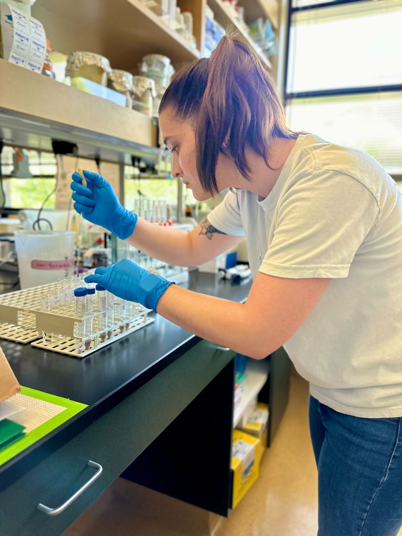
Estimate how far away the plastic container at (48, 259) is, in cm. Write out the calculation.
Opposite edges: (17, 259), (75, 259)
True size ≈ 18.2 cm
Size in pixels = 75 - 17 = 58 px
Focal length ≈ 380 px
Distance from the camera = focal length · true size / size in pixels = 380 · 18.2 / 58 = 119.2 cm
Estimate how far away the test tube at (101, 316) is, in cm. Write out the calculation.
Opposite edges: (99, 285), (104, 341)
True size ≈ 12.9 cm
Size in pixels = √((104 - 99)² + (341 - 285)²) = 56 px
Distance from the camera = focal length · true size / size in pixels = 380 · 12.9 / 56 = 87.5 cm
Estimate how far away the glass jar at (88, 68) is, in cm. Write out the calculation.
Opposite edges: (67, 60), (111, 71)
True size ≈ 14.4 cm
Size in pixels = √((111 - 67)² + (71 - 60)²) = 45 px
Distance from the camera = focal length · true size / size in pixels = 380 · 14.4 / 45 = 121.6 cm
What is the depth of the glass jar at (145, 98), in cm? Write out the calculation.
Opposite edges: (145, 76), (142, 112)
True size ≈ 13.5 cm
Size in pixels = √((145 - 142)² + (112 - 76)²) = 36 px
Distance from the camera = focal length · true size / size in pixels = 380 · 13.5 / 36 = 142.5 cm
